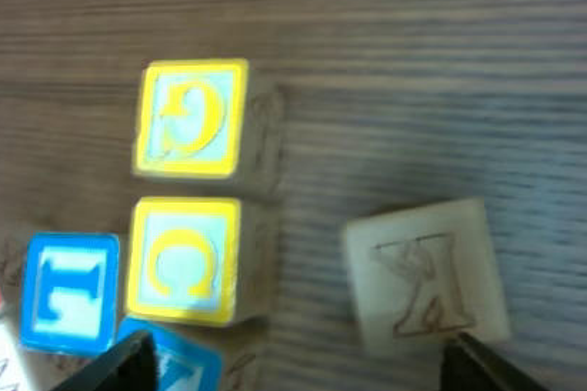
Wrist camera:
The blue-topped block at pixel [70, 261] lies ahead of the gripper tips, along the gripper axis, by 3.0 centimeters.
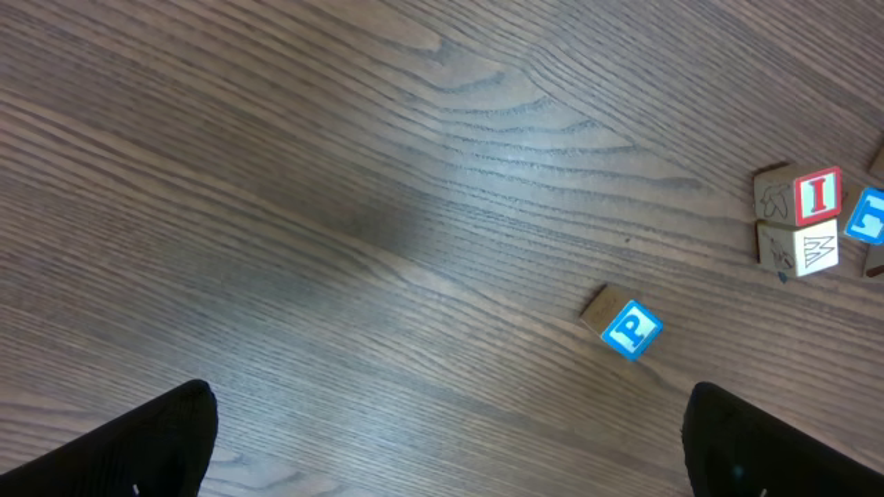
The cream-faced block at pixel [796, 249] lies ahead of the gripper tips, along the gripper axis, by 17.6 centimeters.
